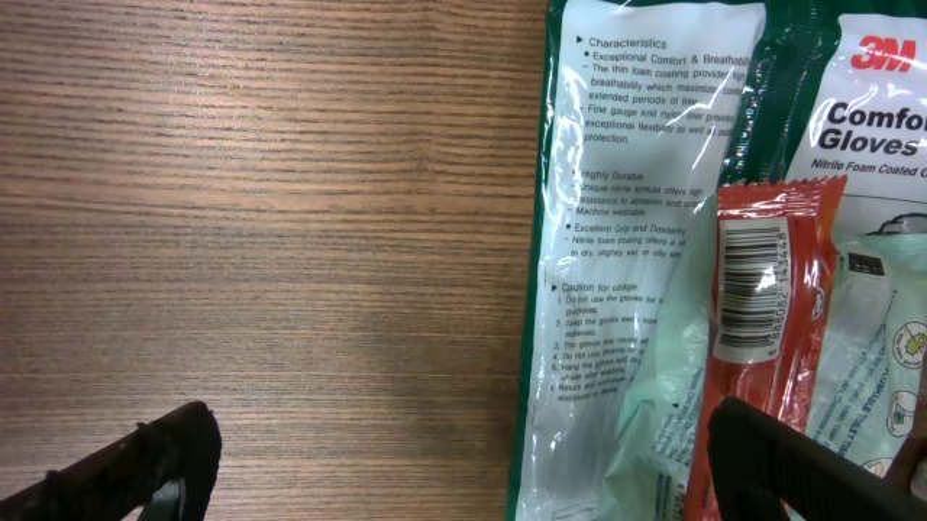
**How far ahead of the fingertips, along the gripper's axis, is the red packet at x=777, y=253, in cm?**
2.0 centimeters

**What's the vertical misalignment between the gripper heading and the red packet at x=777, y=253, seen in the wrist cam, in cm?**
up 3.0 centimeters

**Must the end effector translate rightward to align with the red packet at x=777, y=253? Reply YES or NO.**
YES

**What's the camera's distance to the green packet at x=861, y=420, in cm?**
12.6 centimeters

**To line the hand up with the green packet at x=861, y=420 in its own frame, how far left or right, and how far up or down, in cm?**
right 10.8 centimeters, then down 2.2 centimeters

